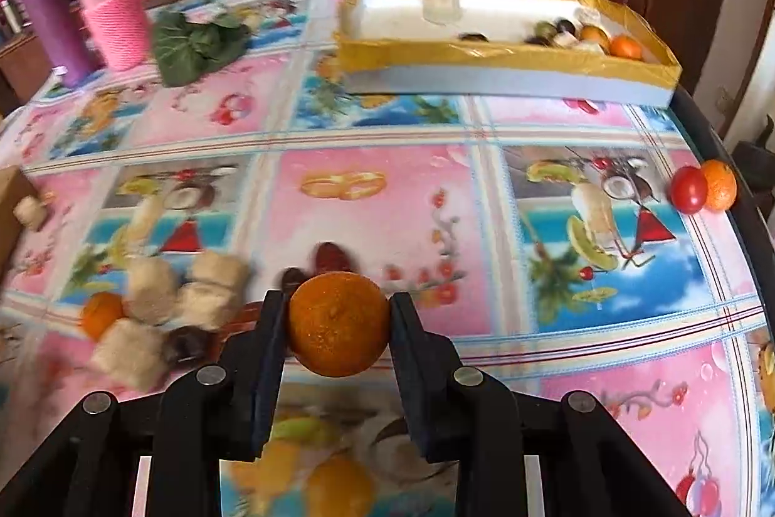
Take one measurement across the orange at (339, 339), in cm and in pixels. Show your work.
Physical size: about 3.1 cm
Opposite edges: (339, 271), (339, 377)
Size in the image = 377 - 271 = 106 px
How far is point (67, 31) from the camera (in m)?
0.404
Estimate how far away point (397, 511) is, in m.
0.116
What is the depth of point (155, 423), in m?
0.056
